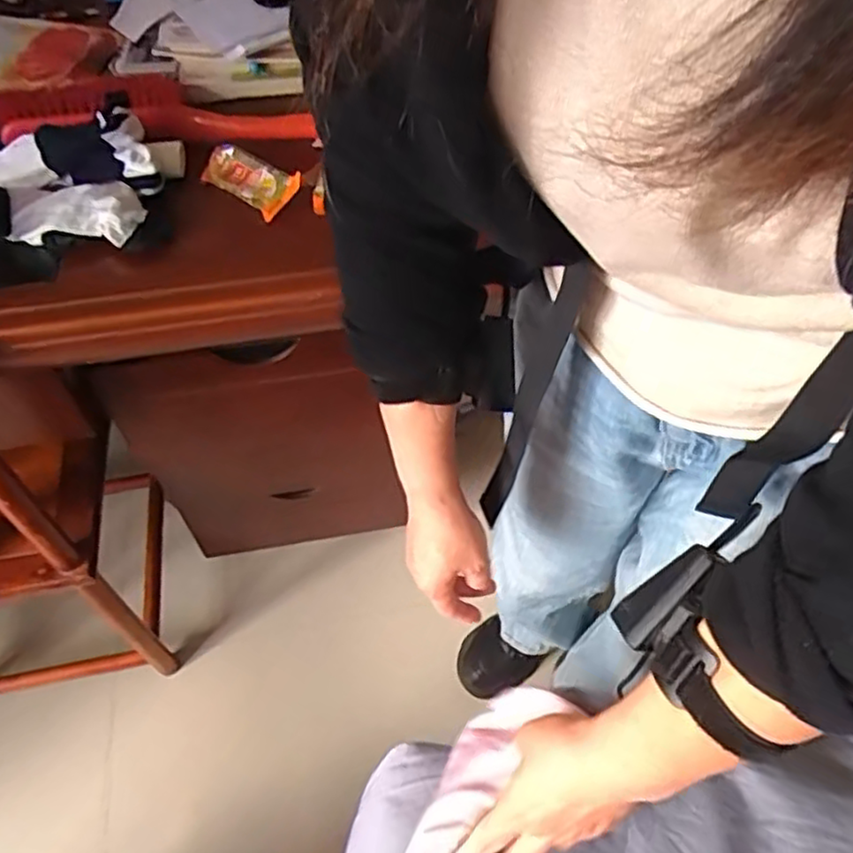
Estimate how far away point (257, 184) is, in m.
0.699
